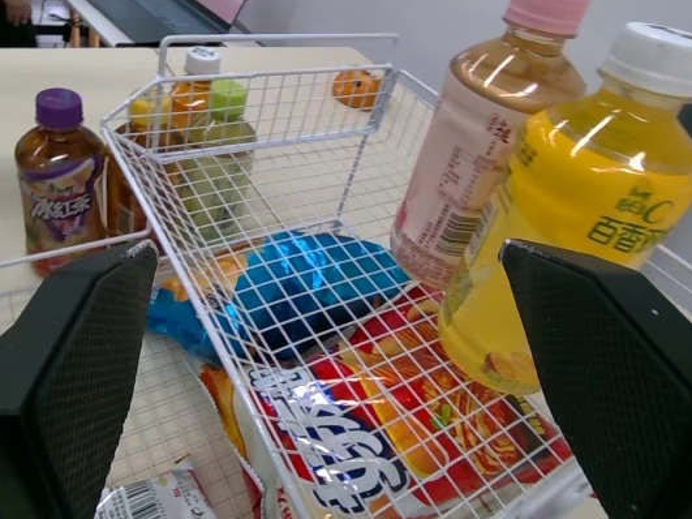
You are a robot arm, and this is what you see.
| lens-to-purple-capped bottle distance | 33.7 cm |
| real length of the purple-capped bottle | 11.2 cm |
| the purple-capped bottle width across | 5.3 cm |
